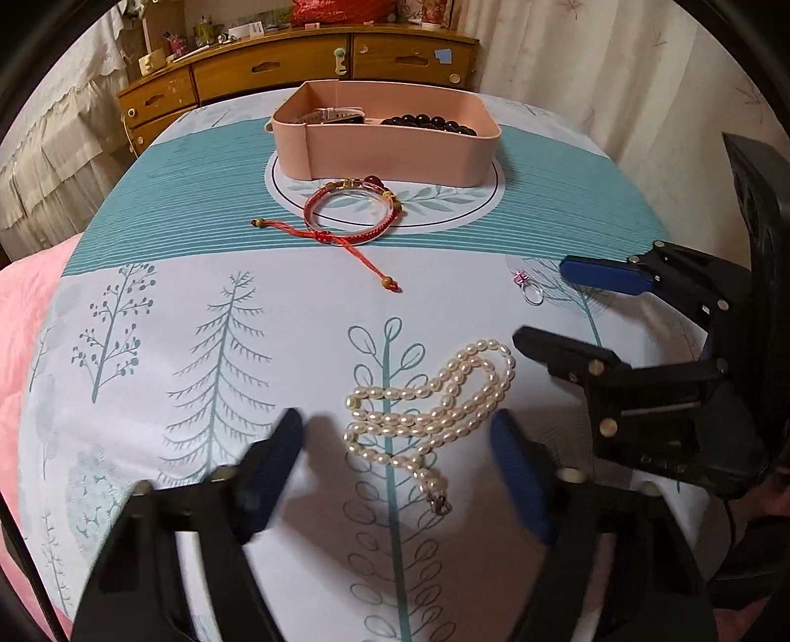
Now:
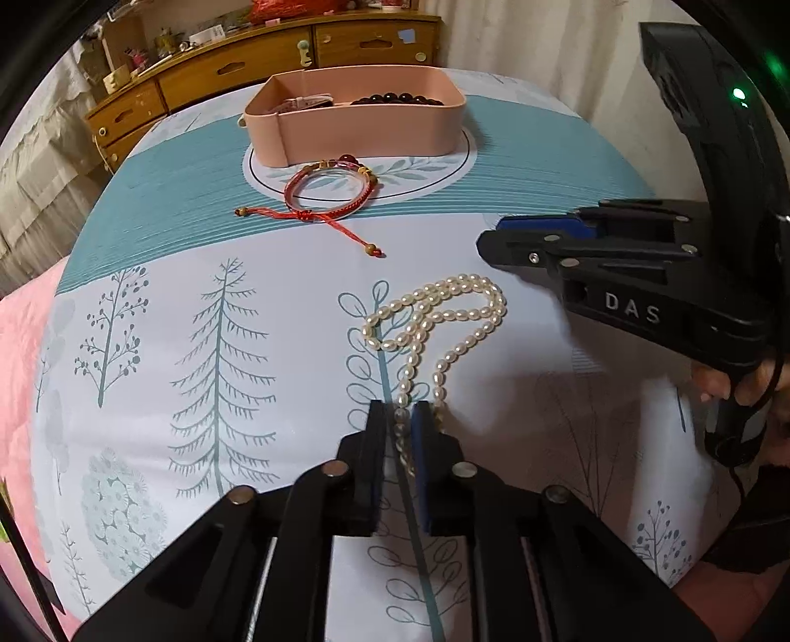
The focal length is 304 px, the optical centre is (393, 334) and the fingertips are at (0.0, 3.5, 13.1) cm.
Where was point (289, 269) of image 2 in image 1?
[300, 293]
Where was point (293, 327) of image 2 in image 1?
[298, 356]
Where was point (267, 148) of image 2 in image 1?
[292, 158]
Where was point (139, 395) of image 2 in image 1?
[134, 399]
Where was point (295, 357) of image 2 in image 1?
[298, 388]
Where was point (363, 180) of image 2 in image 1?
[387, 206]
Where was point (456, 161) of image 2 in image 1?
[483, 195]
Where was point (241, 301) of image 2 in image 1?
[247, 320]
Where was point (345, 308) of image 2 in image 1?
[355, 343]
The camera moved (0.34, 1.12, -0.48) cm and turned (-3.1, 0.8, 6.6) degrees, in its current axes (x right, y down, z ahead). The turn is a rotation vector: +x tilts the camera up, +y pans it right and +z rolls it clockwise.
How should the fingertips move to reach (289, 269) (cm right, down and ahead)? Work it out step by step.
In image 1: (300, 293)
Lens distortion: too large to triangulate
Depth by eye ≈ 15.9 cm
Right of the camera ≈ -5.8 cm
Down from the camera ≈ -3.6 cm
From the fingertips = (right, down, depth) − fingertips = (-5.8, -3.6, 15.9) − (0.0, 3.5, 13.1) = (-5.8, -7.1, 2.8) cm
Would closing now pinch that exact spot? no
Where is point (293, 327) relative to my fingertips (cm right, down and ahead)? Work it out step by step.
In image 1: (298, 356)
Lens distortion: small
Corrected for the turn = (298, 356) rotated by (3.1, -0.8, -6.6) degrees = (296, 351)
Parallax in y = 351 − 327 = 24 px
Pixels from centre = 351 − 334 = 17 px
Depth = (focal length × move down − pixels from centre × move ahead) / parallax = (304 × 1.12 − 17 × (-0.48)) / 24 = (340.48 − (-8.16)) / 24 = 348.64 / 24 = 14.5 cm
Right of the camera ≈ -5.0 cm
Down from the camera ≈ -0.3 cm
From the fingertips = (right, down, depth) − fingertips = (-5.0, -0.3, 14.5) − (0.0, 3.5, 13.1) = (-5.0, -3.8, 1.4) cm
Would closing now pinch that exact spot? no
